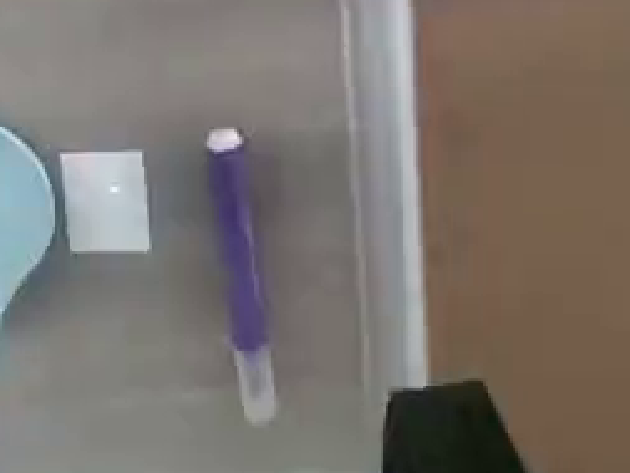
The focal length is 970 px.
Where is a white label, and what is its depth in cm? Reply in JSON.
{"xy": [103, 185], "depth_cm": 41.6}
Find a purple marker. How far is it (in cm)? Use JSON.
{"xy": [230, 155], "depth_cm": 40.5}
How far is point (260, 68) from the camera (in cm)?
40.1
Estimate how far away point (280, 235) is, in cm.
41.9
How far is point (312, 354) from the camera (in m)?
0.432
